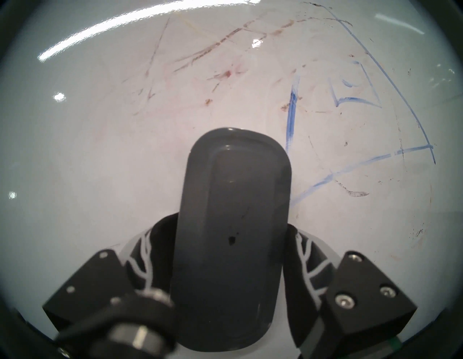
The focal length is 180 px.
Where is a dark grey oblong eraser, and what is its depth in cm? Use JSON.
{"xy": [232, 225], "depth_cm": 8.9}
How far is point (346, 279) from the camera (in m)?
0.06
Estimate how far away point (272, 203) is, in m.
0.10
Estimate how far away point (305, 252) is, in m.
0.08
